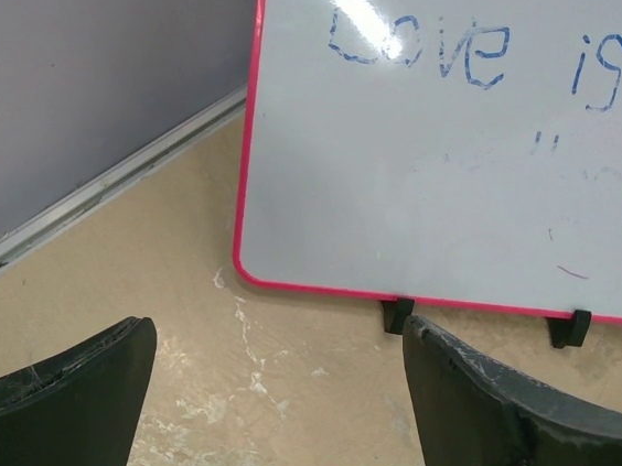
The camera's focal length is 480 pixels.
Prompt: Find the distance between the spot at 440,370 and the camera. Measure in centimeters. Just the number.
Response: 11.0

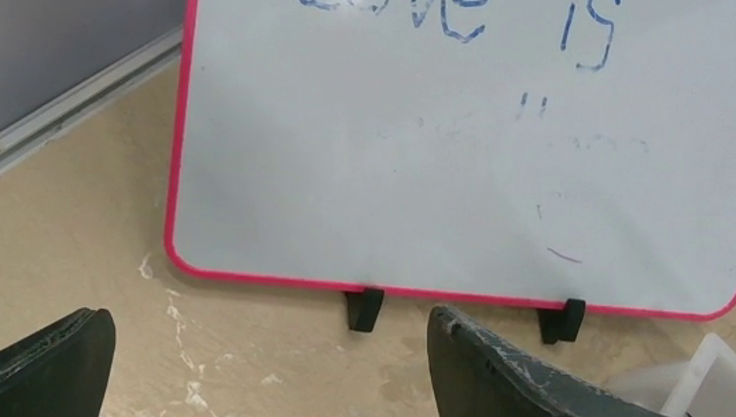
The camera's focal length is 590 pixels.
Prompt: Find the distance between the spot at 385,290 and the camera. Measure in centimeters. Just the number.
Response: 38.9

